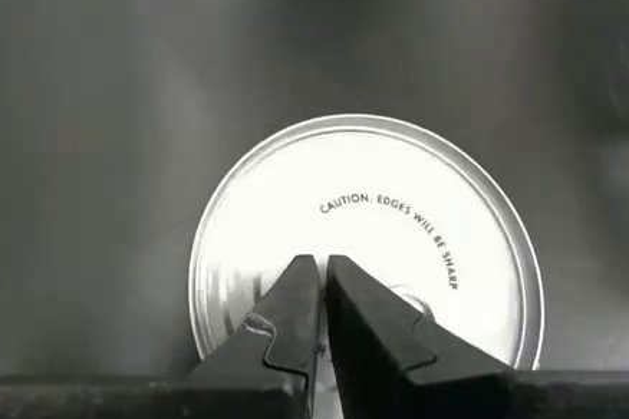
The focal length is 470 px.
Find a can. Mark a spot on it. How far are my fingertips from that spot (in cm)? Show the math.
Where the fingertips would meet: pixel (329, 280), depth ≈ 10.9 cm
Can: pixel (355, 187), depth ≈ 14.9 cm
Ahead = object depth - fingertip depth = 14.9 - 10.9 = 4.0 cm
Right of the fingertips ≈ 1.2 cm
Down from the fingertips ≈ -2.3 cm
Distance = √(ahead² + right² + down²) = √(4.0² + 1.2² + (-2.3)²) = 4.8 cm
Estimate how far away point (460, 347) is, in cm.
6.5
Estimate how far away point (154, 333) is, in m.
0.13
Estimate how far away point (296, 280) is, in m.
0.09
